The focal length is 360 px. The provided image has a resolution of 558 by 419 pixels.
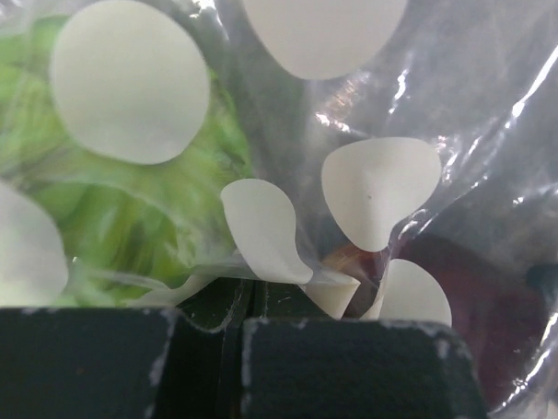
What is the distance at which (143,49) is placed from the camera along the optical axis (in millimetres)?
110

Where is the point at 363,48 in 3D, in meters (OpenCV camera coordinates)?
(0.028, -0.054, 0.119)

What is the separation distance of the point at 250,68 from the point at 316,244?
0.072 meters

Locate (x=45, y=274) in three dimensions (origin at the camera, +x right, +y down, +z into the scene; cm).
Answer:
(-8.2, 2.3, 12.4)

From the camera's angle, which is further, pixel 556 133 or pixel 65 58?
pixel 556 133

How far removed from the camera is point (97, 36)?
0.107m

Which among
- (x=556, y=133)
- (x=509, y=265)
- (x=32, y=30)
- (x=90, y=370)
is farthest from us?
(x=509, y=265)

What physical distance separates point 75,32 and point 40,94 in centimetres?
2.2

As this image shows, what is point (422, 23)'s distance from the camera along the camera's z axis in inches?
4.65

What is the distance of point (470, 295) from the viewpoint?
16.3 centimetres

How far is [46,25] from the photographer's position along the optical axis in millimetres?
105

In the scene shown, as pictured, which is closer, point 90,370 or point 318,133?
point 90,370

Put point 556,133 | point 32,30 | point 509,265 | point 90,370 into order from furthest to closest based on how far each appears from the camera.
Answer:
point 509,265 > point 556,133 > point 32,30 > point 90,370

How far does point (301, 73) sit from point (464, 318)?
129mm

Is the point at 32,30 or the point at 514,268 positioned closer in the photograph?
the point at 32,30

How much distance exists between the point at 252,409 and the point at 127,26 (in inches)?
4.53

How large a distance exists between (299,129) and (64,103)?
0.078 m

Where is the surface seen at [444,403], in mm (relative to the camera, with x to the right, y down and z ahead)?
(13, 16, 29)

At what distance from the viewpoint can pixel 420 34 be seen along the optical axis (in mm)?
121

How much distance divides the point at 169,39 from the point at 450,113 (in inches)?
4.10

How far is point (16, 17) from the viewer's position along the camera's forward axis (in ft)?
0.343

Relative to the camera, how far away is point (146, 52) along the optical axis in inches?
4.34

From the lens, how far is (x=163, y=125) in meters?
0.119
